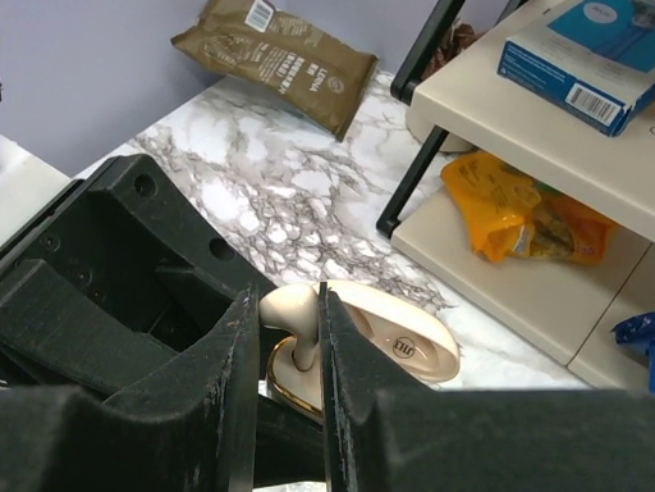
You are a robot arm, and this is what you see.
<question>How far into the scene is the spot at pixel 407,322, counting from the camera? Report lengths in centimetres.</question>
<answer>The depth is 15.0 centimetres.</answer>
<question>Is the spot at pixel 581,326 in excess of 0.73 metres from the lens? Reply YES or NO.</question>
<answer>NO</answer>
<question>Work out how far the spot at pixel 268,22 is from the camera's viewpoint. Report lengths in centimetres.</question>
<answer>It's roughly 77.0 centimetres from the lens.</answer>
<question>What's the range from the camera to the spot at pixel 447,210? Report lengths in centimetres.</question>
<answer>Maybe 61.1 centimetres.</answer>
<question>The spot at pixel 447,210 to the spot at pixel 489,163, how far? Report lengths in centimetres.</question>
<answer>About 7.8 centimetres, straight-line.</answer>
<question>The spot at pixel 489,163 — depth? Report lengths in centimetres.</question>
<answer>56.2 centimetres, roughly.</answer>
